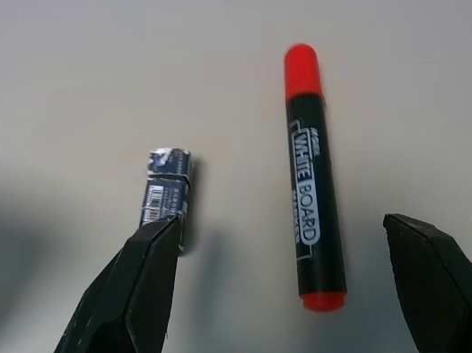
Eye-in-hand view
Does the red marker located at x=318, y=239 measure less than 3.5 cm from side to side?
Yes

